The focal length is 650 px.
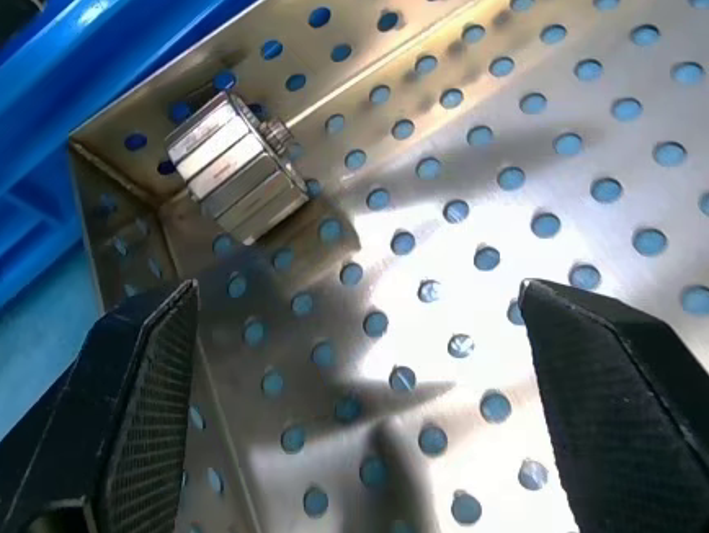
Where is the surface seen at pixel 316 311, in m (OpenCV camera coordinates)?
(-0.010, 0.012, 0.171)

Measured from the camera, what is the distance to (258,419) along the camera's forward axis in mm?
165

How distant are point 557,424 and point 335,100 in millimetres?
126

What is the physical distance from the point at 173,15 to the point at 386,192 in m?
0.07

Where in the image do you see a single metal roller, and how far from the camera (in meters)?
(242, 159), 0.165 meters

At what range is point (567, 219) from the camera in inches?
6.20

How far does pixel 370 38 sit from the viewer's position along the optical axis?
0.19 meters

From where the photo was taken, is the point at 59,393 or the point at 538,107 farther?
the point at 538,107

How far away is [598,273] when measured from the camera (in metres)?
0.15

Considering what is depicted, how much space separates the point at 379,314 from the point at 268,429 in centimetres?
4.0

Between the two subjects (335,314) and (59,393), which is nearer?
(59,393)

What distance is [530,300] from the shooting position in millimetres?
104

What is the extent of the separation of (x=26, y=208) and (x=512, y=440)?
14.5 centimetres

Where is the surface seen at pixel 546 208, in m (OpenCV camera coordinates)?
(0.046, -0.014, 0.160)

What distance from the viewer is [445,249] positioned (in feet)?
0.54

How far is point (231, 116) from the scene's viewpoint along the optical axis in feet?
0.56

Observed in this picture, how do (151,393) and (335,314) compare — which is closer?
(151,393)

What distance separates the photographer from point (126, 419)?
6.6 centimetres
